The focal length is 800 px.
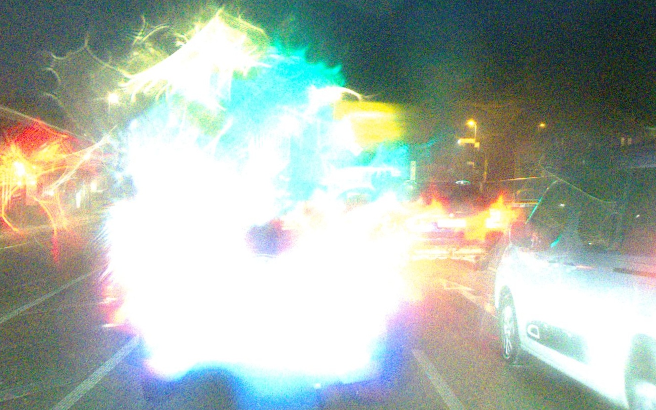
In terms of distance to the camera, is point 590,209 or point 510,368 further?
point 510,368

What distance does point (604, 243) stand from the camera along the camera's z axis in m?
5.28

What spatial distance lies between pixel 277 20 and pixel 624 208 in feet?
8.25

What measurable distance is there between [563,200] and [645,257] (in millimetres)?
1249

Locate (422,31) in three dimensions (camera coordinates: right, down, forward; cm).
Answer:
(561, -985, 4755)

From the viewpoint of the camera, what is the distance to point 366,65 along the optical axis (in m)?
48.0

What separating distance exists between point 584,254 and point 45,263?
45.3ft

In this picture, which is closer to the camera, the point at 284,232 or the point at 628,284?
the point at 628,284

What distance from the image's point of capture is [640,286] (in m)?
4.67

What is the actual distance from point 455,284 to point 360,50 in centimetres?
3447

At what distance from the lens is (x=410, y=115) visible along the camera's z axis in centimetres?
4846

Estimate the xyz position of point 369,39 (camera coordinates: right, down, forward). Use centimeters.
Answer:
(248, -942, 4780)

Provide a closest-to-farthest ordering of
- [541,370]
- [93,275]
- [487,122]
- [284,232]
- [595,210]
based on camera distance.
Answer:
[284,232] < [595,210] < [541,370] < [93,275] < [487,122]

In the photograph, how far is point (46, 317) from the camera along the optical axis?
9650 millimetres

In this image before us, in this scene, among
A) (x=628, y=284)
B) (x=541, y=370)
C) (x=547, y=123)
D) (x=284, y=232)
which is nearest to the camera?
(x=628, y=284)

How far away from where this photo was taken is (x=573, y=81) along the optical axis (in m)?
36.5

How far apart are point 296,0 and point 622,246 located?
255 centimetres

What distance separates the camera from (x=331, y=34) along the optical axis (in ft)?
157

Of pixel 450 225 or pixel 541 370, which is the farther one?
pixel 450 225

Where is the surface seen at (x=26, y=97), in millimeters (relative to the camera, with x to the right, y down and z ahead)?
(-18986, -6473, 50003)

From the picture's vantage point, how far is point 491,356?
312 inches

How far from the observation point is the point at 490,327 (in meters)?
9.43

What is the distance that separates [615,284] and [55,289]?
9.34m
